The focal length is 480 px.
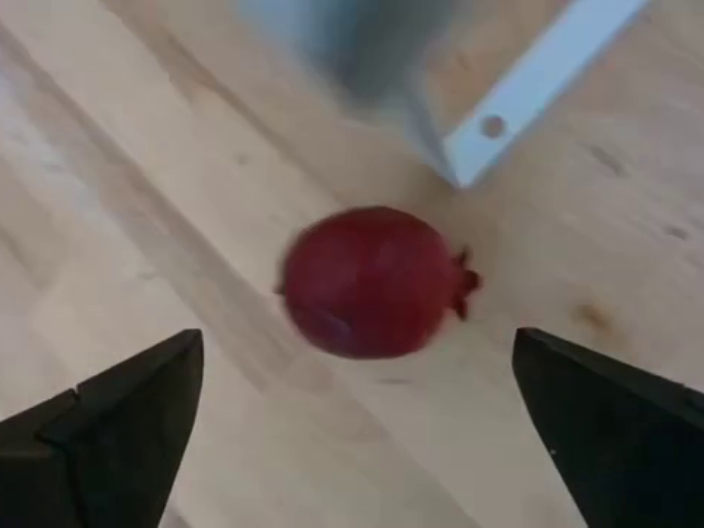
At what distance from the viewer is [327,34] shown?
157 mm

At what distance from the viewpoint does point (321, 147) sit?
16.0cm

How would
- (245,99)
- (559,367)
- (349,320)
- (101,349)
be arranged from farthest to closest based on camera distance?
(101,349) → (245,99) → (349,320) → (559,367)

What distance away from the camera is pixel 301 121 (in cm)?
16.2

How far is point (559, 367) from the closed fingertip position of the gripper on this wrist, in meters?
0.041

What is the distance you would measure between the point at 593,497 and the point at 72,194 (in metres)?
0.204

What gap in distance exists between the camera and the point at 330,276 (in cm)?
11.9

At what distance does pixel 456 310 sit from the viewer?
0.145 metres

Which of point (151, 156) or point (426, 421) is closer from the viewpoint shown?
point (426, 421)

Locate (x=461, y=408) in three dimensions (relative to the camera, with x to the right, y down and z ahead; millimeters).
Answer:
(35, 47, 155)

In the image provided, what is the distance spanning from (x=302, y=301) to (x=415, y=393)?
0.195 feet

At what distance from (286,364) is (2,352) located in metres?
0.147

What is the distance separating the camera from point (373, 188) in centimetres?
15.7

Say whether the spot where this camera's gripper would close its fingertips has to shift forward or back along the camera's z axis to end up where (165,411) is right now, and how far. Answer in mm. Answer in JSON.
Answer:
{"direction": "back", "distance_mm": 27}

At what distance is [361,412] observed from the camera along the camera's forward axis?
0.538ft

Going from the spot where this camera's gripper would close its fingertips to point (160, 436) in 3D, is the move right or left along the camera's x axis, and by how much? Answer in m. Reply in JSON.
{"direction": "left", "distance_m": 0.035}

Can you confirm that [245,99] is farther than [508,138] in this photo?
Yes

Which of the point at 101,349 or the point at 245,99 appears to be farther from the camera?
the point at 101,349

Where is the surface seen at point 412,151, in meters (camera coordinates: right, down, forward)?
(0.019, -0.036, 0.153)

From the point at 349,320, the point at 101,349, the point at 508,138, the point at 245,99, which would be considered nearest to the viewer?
the point at 349,320

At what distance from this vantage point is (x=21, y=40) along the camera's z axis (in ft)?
0.628

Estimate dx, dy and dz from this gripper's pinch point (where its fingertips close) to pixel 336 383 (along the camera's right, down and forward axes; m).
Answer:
(-0.007, 0.022, 0.056)

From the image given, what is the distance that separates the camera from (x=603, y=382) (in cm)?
8.0

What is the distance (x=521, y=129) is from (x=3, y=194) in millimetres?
215

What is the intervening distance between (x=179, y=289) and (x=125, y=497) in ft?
0.389

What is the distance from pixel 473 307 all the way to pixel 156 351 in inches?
3.86

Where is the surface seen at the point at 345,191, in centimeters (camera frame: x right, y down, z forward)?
(-0.3, -2.4, 15.9)
